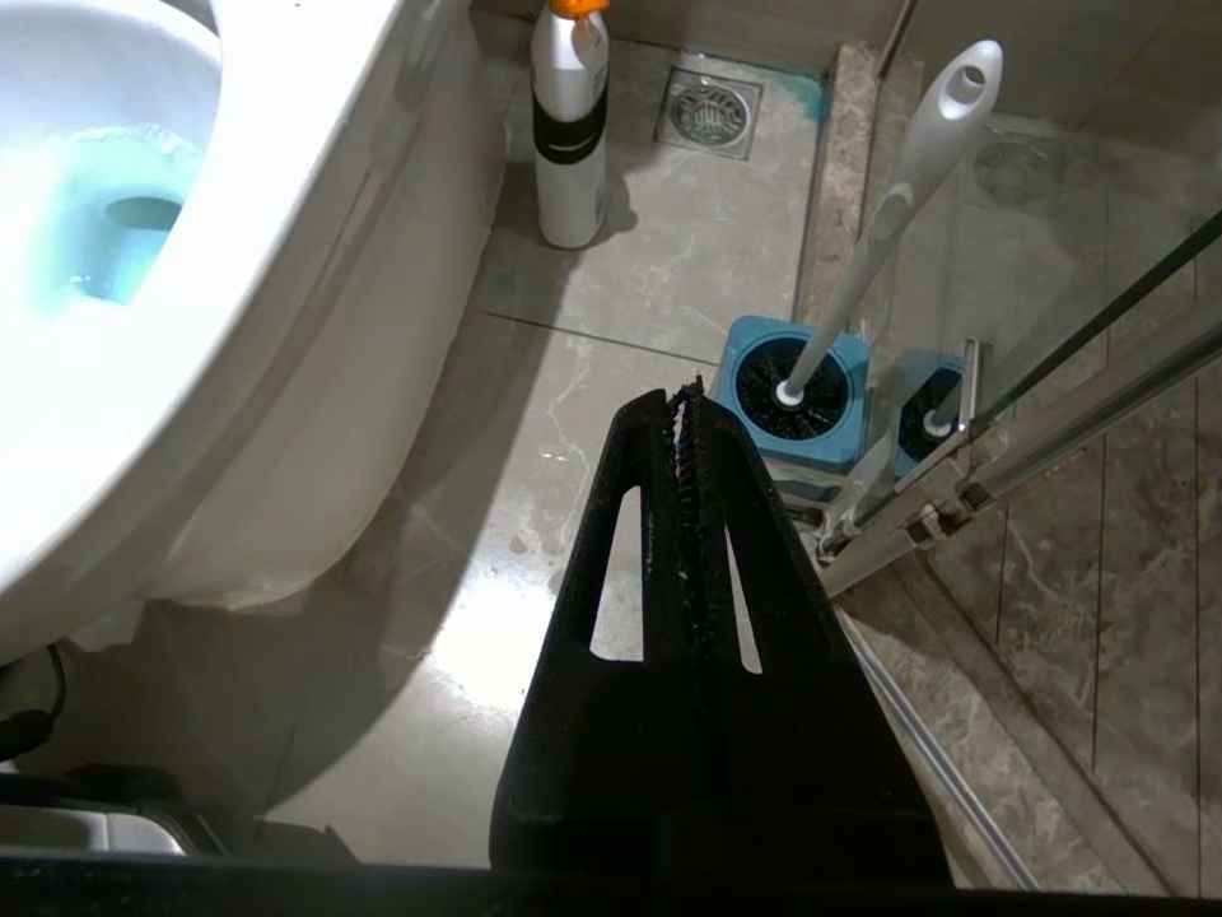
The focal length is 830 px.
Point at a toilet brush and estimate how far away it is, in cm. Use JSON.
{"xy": [789, 383], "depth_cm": 55.1}
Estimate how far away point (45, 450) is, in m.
0.29
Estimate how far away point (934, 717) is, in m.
0.60
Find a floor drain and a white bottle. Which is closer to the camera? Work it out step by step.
Floor drain: at (710, 103), depth ≈ 84.8 cm
White bottle: at (564, 116), depth ≈ 62.3 cm
Comparison: 62.3 < 84.8
Closer to the camera: white bottle
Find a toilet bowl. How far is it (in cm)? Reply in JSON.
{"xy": [134, 201], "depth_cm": 53.2}
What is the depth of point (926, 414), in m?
0.43
